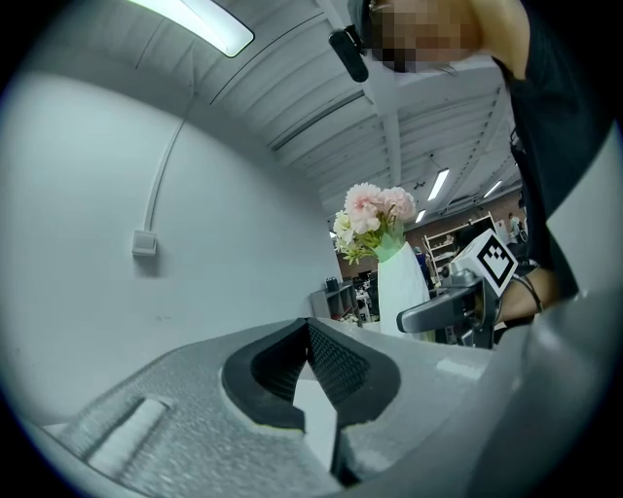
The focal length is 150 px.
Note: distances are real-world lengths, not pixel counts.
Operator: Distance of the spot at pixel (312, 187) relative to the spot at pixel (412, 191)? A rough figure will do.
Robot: 2.26 m
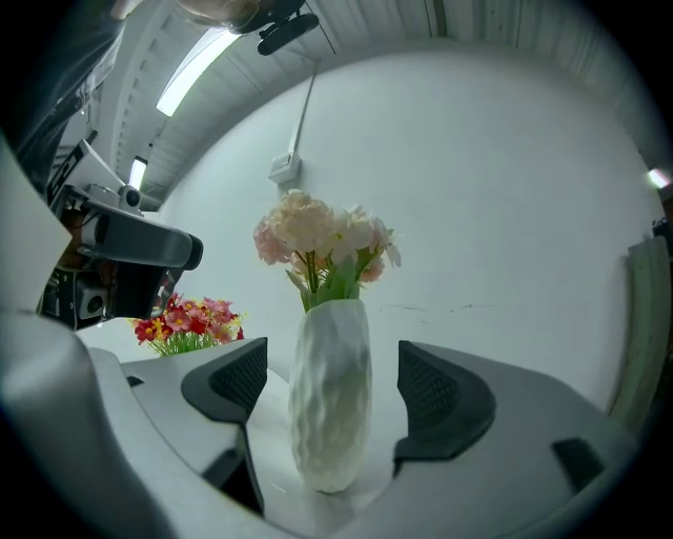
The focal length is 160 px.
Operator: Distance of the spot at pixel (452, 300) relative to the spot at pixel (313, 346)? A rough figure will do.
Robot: 0.27 m
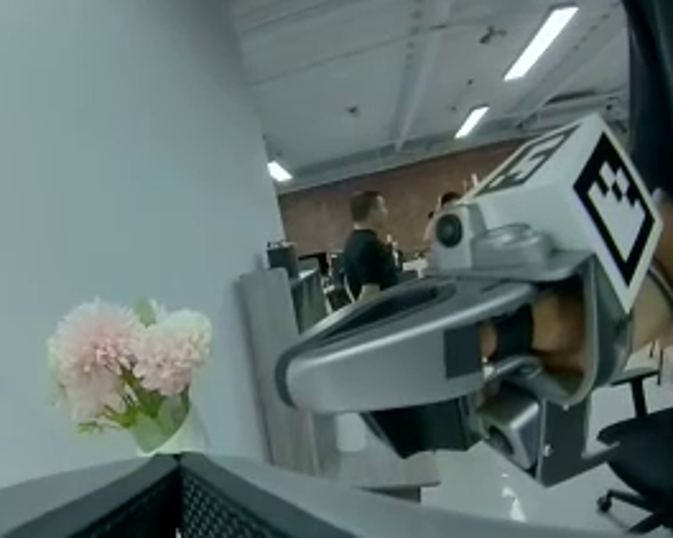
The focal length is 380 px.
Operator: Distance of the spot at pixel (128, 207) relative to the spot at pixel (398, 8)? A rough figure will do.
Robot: 2.81 m
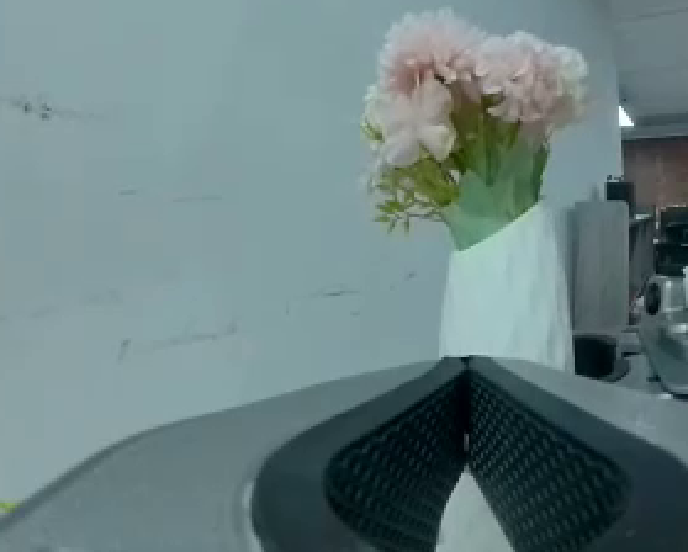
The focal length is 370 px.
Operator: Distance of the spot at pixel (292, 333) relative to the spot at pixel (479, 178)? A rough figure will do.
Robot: 0.28 m
